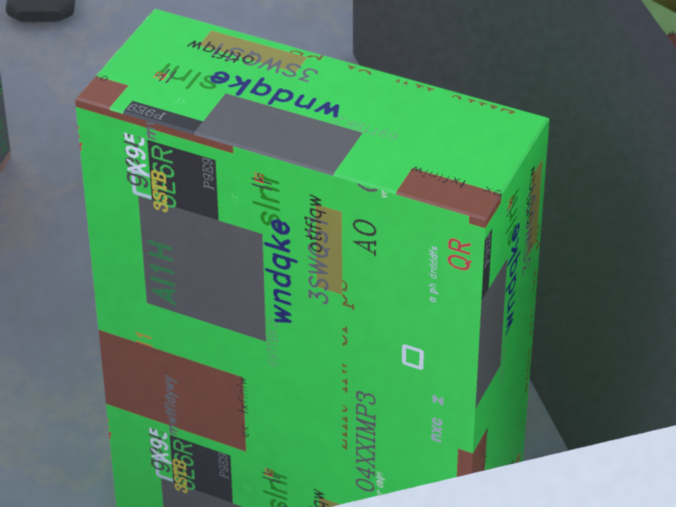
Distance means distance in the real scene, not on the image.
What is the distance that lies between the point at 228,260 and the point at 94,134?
63 millimetres

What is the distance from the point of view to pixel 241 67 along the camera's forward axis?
773 mm

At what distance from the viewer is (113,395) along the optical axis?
0.855 meters

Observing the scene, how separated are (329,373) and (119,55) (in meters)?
0.132

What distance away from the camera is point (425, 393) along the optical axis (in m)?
0.778

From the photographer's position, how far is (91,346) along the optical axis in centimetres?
97.0

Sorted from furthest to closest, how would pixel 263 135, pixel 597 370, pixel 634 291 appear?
1. pixel 597 370
2. pixel 634 291
3. pixel 263 135

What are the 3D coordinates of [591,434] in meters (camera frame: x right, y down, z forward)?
(0.100, 0.071, 0.892)

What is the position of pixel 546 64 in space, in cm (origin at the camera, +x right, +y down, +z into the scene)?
(7.8, -7.1, 85.1)

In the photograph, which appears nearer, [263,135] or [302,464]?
[263,135]

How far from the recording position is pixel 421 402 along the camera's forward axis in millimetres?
782

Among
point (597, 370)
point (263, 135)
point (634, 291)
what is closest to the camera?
point (263, 135)

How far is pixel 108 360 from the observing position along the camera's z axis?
84.3 centimetres

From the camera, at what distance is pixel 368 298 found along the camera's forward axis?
0.761 m

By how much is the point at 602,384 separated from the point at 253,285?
6.31 inches

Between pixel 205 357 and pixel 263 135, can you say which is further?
pixel 205 357

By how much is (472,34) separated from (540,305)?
115 millimetres

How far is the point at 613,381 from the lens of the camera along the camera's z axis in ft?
2.800

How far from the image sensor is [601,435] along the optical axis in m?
0.880

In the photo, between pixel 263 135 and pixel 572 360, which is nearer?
pixel 263 135

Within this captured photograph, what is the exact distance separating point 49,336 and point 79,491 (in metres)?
0.092

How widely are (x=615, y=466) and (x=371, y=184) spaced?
0.354m

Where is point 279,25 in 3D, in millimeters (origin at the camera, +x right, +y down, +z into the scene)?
(-29, -115, 1140)
